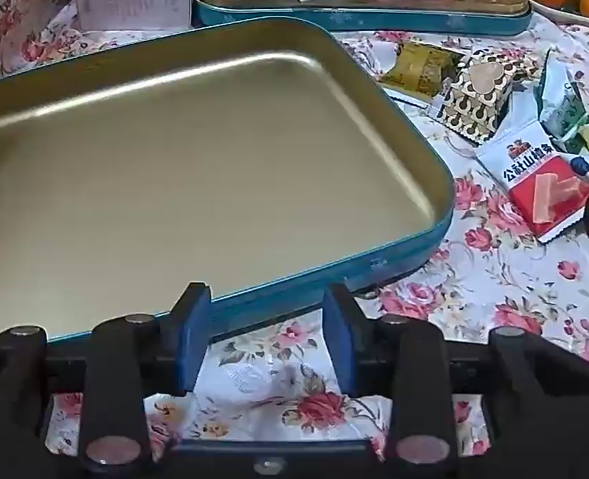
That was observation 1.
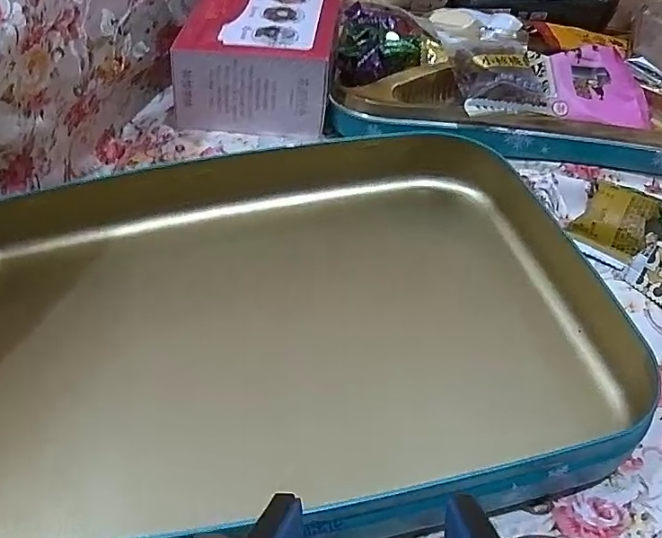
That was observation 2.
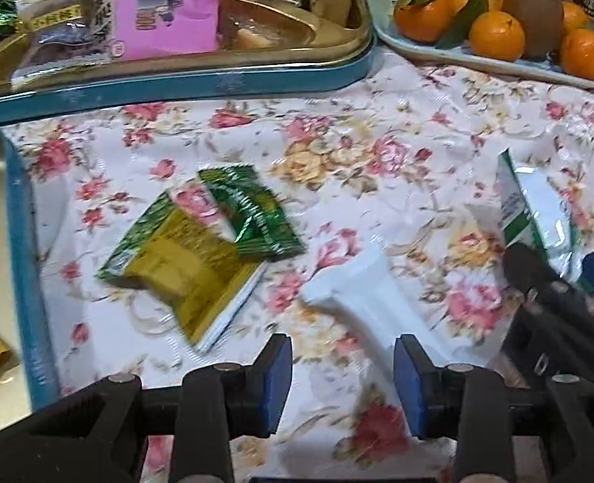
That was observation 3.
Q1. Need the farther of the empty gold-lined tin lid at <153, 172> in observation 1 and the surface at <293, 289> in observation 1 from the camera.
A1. It would be the empty gold-lined tin lid at <153, 172> in observation 1.

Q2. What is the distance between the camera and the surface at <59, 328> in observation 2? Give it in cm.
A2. About 29.6 centimeters from the camera.

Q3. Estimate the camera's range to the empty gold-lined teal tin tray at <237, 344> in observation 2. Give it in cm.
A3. 29.1 centimeters from the camera.

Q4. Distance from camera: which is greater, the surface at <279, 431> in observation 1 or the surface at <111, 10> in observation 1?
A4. I think the surface at <111, 10> in observation 1.

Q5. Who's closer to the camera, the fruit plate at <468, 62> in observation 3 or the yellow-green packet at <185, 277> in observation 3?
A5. The yellow-green packet.

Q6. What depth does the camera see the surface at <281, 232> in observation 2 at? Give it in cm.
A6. Around 34.9 centimeters.

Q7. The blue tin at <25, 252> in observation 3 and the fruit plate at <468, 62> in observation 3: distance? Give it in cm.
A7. I'd say 28.6 centimeters.

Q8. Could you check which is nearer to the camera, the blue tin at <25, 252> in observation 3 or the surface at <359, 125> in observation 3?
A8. Going with the blue tin at <25, 252> in observation 3.

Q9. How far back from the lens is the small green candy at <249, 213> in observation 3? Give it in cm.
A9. 21.4 centimeters from the camera.

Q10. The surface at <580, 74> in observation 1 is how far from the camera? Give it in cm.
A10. I'd estimate 38.6 centimeters.

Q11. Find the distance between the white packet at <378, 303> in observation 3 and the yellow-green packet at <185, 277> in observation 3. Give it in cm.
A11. roughly 7.9 centimeters

